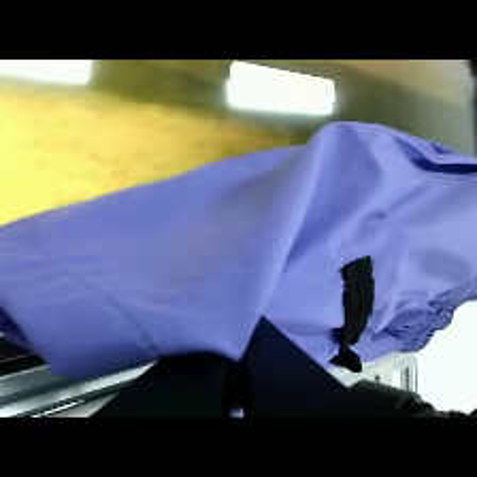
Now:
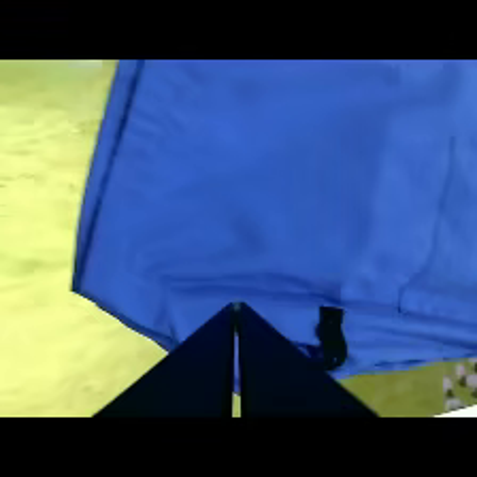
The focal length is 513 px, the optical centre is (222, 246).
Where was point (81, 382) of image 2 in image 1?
out of view
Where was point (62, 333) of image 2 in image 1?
out of view
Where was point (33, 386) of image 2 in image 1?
out of view
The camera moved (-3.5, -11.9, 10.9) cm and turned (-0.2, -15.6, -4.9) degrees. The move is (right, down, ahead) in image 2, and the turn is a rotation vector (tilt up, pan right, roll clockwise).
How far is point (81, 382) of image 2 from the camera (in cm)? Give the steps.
In image 1: out of view, so can't triangulate
Estimated depth ≈ 27.0 cm
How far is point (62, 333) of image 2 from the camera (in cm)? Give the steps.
In image 1: out of view, so can't triangulate
Estimated depth ≈ 26.4 cm
